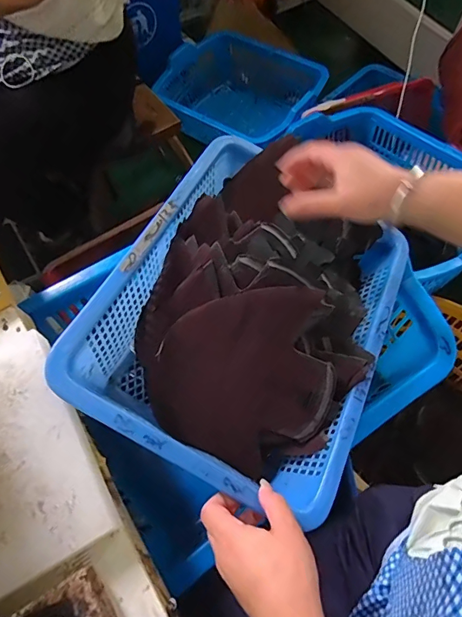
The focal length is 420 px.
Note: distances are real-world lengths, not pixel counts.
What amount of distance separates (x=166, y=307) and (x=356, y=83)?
114.7cm

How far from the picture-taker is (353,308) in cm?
51.5

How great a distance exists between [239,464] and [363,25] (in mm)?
1665

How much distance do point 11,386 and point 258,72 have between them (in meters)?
1.504

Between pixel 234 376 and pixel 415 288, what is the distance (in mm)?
290

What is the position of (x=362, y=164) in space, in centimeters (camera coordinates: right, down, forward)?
(12.0, -13.1, 37.7)

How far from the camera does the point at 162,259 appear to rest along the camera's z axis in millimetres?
495

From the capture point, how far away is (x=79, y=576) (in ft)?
1.046

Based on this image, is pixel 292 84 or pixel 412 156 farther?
pixel 292 84

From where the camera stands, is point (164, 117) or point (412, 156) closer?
point (164, 117)

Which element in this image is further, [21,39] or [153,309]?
[21,39]

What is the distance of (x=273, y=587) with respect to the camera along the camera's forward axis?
29.8cm

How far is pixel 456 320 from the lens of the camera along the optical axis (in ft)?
3.052

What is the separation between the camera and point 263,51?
1.442 metres

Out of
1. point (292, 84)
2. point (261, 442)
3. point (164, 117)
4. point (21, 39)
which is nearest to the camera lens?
point (261, 442)

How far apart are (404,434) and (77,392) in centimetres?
86.2

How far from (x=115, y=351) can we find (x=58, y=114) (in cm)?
78.5

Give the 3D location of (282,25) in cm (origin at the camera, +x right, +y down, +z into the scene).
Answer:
(21.2, -116.6, 170.4)

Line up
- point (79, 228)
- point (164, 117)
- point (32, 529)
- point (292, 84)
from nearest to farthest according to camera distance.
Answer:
point (32, 529) < point (164, 117) < point (79, 228) < point (292, 84)

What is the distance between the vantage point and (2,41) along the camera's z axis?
722 millimetres

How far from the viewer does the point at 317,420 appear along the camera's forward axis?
442mm

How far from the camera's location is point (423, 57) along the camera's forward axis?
141.5 cm

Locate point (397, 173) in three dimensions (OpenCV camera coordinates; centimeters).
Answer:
(14.9, -12.1, 36.7)
